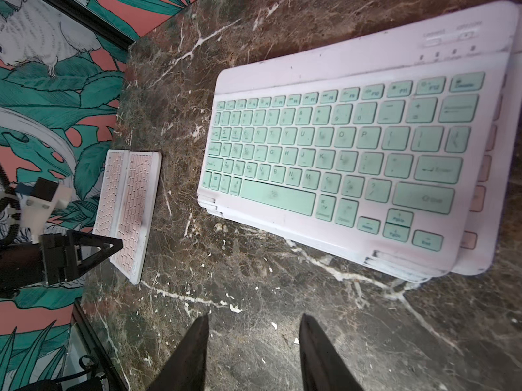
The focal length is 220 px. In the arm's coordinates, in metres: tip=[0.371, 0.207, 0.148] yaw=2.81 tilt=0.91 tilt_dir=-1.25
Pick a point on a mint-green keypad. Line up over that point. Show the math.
Mint-green keypad: pixel (377, 188)
Going straight down, the gripper lands at: (344, 289)
Gap right in the picture ≈ 0.042 m
Gap up in the picture ≈ 0.069 m
Picture right, in the arm's axes = (cos(yaw), sin(yaw)) = (cos(2.81), sin(2.81)) = (-0.946, 0.326)
Picture up, in the arm's axes = (-sin(yaw), cos(yaw)) = (-0.326, -0.946)
Move = gap right × picture right + gap up × picture up = 0.042 × (-0.946, 0.326) + 0.069 × (-0.326, -0.946) = (-0.062, -0.052) m
Goal = tip + move = (0.371, 0.207) + (-0.062, -0.052) = (0.309, 0.155) m
Length of the move = √((-0.062)² + (-0.052)²) = 0.081 m
Already lined up (within 0.02 m)? 0.081 ≥ 0.02, so no
